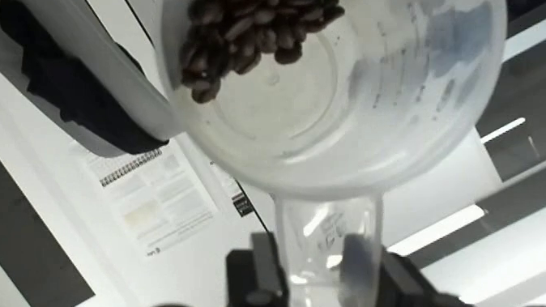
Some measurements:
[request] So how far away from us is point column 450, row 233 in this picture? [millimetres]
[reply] 3008 millimetres
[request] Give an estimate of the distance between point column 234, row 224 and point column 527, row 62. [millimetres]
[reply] 1519 millimetres
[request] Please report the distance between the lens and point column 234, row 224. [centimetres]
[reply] 296.1 centimetres
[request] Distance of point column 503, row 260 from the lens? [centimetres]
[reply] 306.5 centimetres
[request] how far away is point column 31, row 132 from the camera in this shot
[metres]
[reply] 2.728 metres
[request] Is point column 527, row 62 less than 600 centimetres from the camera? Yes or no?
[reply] yes
